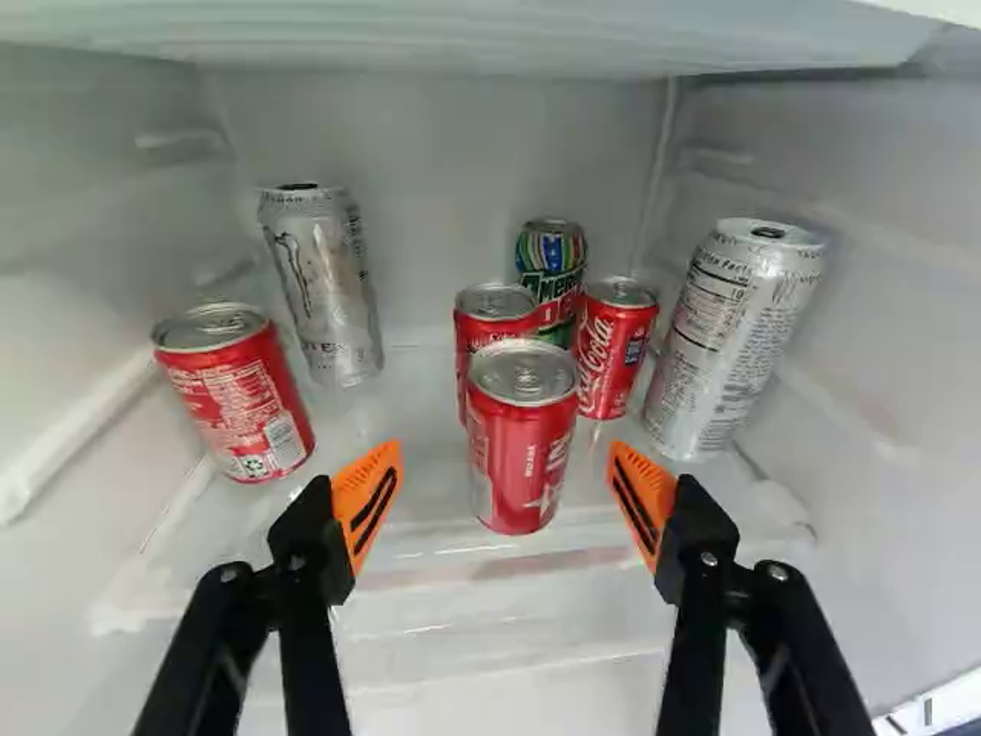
Given the large silver can at x=731, y=344 and the green-blue can at x=552, y=270, the farther one from the lens is the green-blue can.
Given the tilted red can at x=239, y=404 and the upright red can at x=521, y=446, the farther one from the lens is the tilted red can.
Given the tall white can at x=325, y=292 and the ledge at x=506, y=23, the farther one from the lens is the tall white can.
The length of the large silver can at x=731, y=344 is about 16.1 cm.
The estimated length of the tall white can at x=325, y=292 is 15.2 cm.
